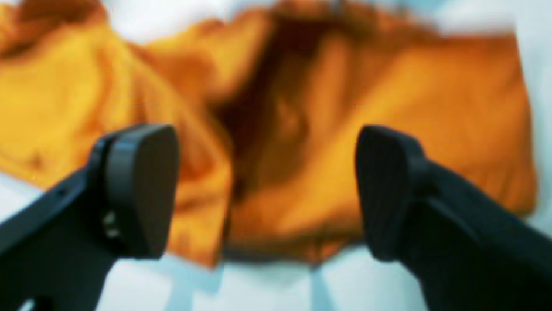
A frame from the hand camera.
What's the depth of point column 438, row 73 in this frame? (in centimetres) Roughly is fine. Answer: 21 centimetres
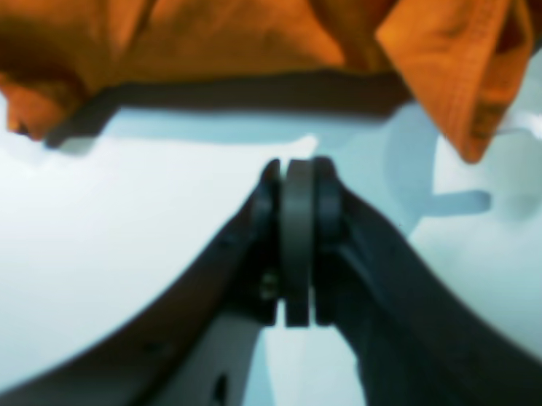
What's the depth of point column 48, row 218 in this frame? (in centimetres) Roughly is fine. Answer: 16 centimetres
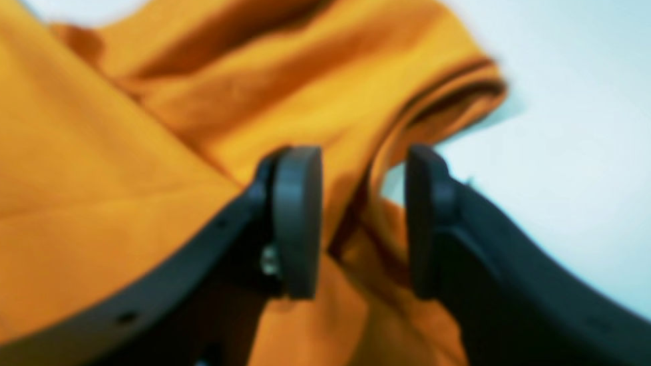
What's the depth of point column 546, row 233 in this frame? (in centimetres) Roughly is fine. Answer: 13 centimetres
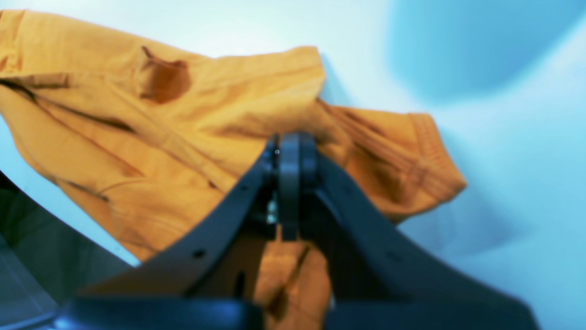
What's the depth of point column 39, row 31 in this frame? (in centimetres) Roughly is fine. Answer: 22 centimetres
